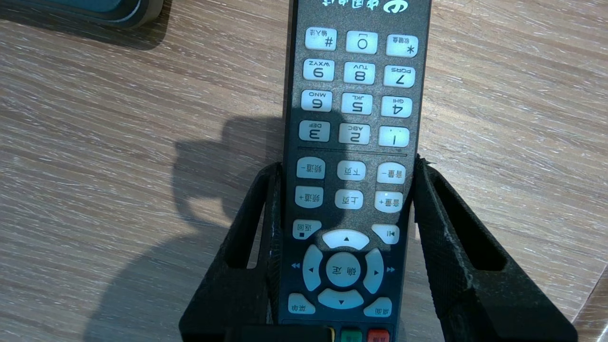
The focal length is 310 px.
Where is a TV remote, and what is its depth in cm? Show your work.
Position in the image: (356, 95)
Endpoints: (283, 163), (412, 172)
Size in the image = √((412 − 283)² + (172 − 163)²) = 129 px
Actual size ≈ 4.7 cm
Distance = focal length × actual size ÷ size in the image = 310 × 4.7 ÷ 129 = 11.3 cm
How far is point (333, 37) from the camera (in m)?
0.11
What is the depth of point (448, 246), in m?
0.08
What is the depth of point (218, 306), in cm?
6.7
